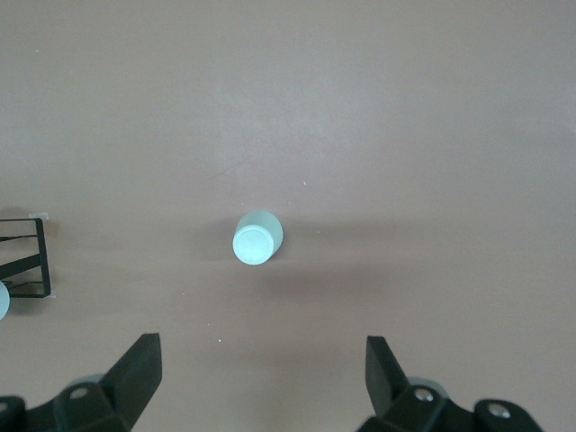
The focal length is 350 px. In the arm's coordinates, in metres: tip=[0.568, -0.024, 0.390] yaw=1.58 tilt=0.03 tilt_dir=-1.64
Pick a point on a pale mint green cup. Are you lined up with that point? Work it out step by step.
Pale mint green cup: at (257, 238)
Going straight down, the gripper lands at: (288, 226)
Gap right in the picture ≈ -0.040 m
Gap up in the picture ≈ -0.003 m
Picture right, in the arm's axes = (cos(yaw), sin(yaw)) = (cos(1.58), sin(1.58)) = (-0.009, 1.000)
Picture up, in the arm's axes = (-sin(yaw), cos(yaw)) = (-1.000, -0.009)
Move = gap right · picture right + gap up · picture up = -0.040 · (-0.009, 1.000) + (-0.003) · (-1.000, -0.009) = (0.003, -0.040) m
Target = tip + move = (0.568, -0.024) + (0.003, -0.040) = (0.571, -0.064) m
Distance to move = √(0.003² + (-0.040)²) = 0.040 m
Lined up (within 0.02 m)? 0.040 ≥ 0.02, so no
